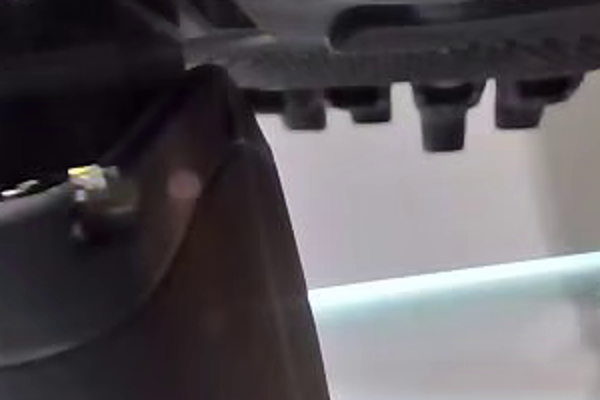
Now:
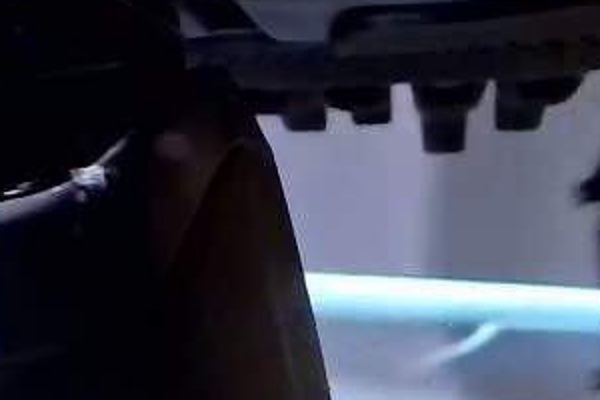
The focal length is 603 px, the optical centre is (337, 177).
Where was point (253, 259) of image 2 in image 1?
on the gripper
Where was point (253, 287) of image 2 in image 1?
on the gripper
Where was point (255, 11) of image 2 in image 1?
on the gripper
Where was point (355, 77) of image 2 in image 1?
on the gripper
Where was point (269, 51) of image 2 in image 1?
on the gripper
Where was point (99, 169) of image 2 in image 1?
on the gripper
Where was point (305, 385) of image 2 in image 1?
on the gripper
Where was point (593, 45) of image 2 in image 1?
on the gripper
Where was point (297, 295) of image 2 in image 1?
on the gripper
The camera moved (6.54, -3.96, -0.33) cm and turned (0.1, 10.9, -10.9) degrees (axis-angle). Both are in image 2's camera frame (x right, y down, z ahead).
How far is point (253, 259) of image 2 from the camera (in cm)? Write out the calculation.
Match in image 1: it moves with the camera, so can't triangulate
Estimated depth ~ 6.2 cm
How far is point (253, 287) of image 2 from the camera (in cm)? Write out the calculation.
Match in image 1: it moves with the camera, so can't triangulate
Estimated depth ~ 6.2 cm
